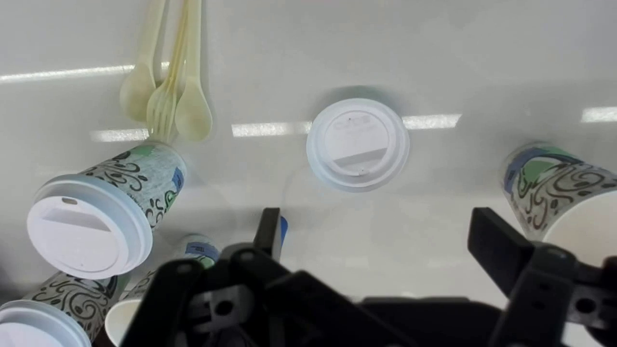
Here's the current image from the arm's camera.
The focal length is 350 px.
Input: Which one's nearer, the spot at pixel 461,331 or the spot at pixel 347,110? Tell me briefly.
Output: the spot at pixel 461,331
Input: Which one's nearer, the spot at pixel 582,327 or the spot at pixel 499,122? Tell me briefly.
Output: the spot at pixel 499,122
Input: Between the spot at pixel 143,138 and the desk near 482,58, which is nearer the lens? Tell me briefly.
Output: The nearer one is the desk near 482,58.
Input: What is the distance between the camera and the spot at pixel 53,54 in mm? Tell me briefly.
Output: Its depth is about 331mm.
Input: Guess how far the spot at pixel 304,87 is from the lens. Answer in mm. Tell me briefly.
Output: Around 320mm.
